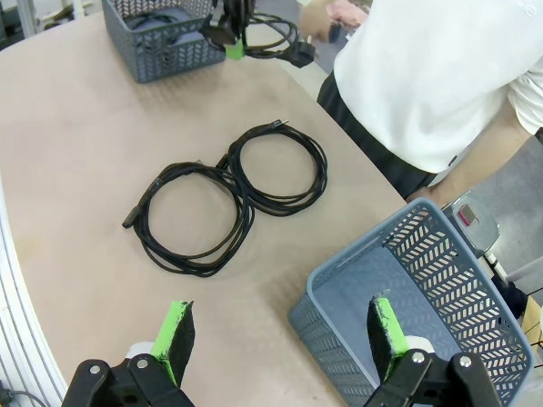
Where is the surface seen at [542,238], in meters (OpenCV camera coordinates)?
(2.101, 0.254, 1.910)

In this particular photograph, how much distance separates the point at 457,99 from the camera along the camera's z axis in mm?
449

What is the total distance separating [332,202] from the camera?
520 mm

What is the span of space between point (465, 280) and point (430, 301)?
8.4cm

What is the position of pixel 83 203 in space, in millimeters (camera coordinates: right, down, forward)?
(-279, -2, 432)

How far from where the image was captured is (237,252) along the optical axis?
1.460ft

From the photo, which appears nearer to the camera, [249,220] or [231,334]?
[231,334]

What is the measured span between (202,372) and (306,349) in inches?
5.40

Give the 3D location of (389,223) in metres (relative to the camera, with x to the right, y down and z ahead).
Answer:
(0.142, 0.024, 0.376)

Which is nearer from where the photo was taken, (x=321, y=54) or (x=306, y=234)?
(x=306, y=234)

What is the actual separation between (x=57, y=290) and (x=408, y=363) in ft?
1.42

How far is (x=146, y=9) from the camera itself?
0.69 meters

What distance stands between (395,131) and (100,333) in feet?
1.93

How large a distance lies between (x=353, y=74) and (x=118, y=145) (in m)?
0.45

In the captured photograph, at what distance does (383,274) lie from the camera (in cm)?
46.8

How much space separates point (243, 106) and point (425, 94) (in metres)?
0.33

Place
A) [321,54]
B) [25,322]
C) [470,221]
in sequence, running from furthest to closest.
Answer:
[321,54] → [470,221] → [25,322]

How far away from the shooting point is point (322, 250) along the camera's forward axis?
0.47 metres

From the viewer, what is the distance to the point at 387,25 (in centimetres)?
47.0

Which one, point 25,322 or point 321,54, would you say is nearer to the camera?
point 25,322

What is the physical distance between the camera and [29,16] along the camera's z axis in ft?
4.33

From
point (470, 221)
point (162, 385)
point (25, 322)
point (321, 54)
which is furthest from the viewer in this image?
point (321, 54)

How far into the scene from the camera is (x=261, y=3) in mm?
2736
